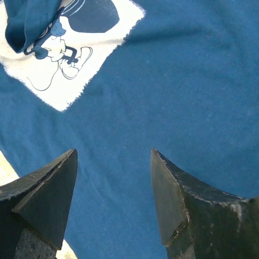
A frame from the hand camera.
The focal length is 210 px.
**From the wrist camera, does the little cartoon mouse @ 59,51 show up left or right of the gripper?**
left

**how far is the little cartoon mouse @ 59,51 in front of gripper along the direction its pointing
[millimetres] A rough figure will do.**
162 mm

